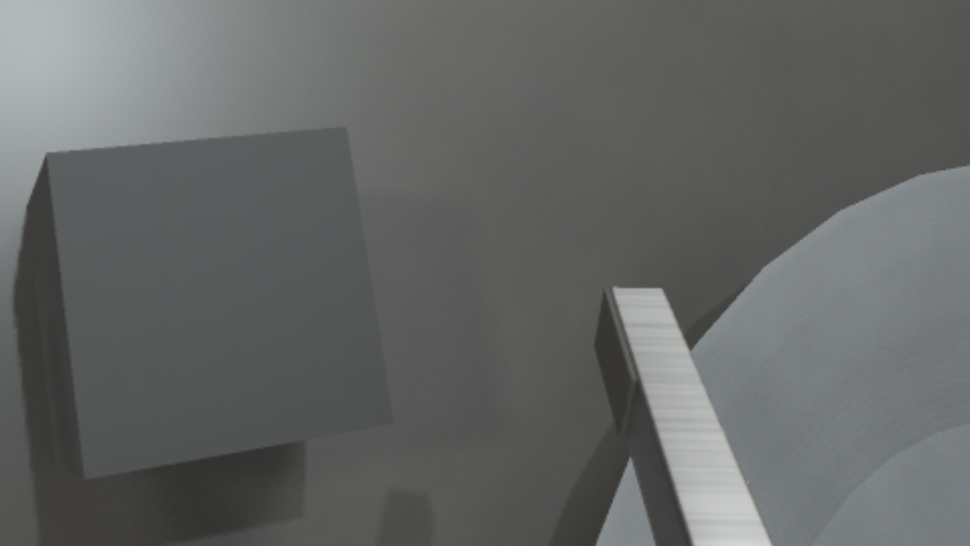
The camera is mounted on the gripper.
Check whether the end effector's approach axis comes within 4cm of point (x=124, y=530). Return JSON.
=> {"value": false}
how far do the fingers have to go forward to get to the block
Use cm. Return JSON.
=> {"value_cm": 1.3}
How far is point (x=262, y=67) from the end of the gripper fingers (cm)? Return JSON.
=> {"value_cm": 8.5}
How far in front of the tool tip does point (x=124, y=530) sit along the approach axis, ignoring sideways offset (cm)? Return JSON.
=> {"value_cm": 1.8}
